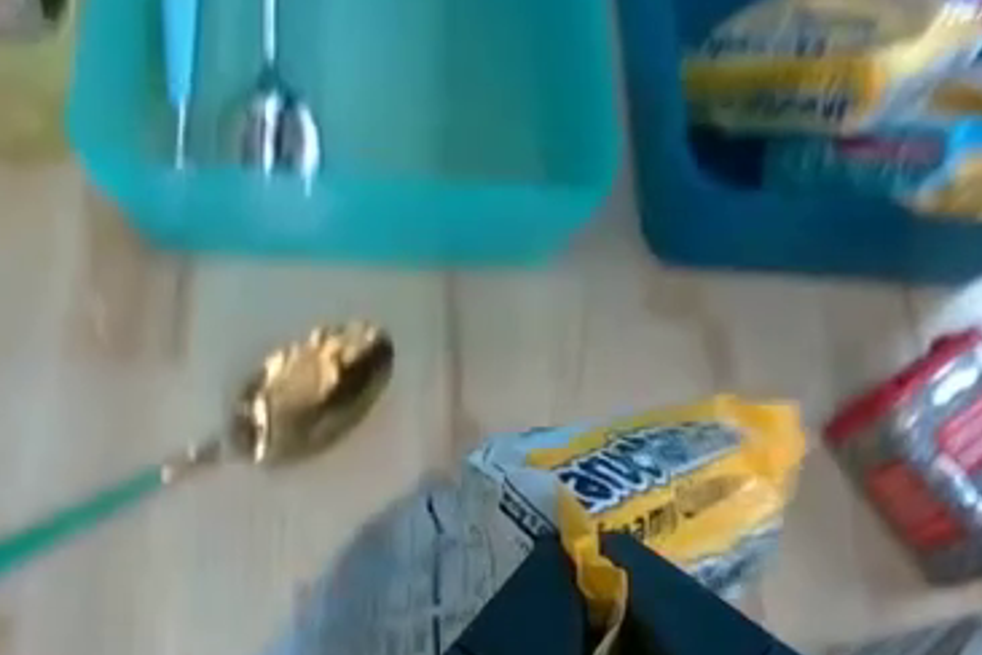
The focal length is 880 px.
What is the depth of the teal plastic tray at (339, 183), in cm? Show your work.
Real size ≈ 18.7 cm
Opposite edges: (68, 111), (618, 111)
Size in the image = 618 - 68 = 550 px
Distance from the camera = focal length × real size / size in the image = 880 × 18.7 / 550 = 29.9 cm
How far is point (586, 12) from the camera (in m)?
0.35
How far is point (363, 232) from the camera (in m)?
0.32
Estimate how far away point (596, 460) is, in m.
0.13
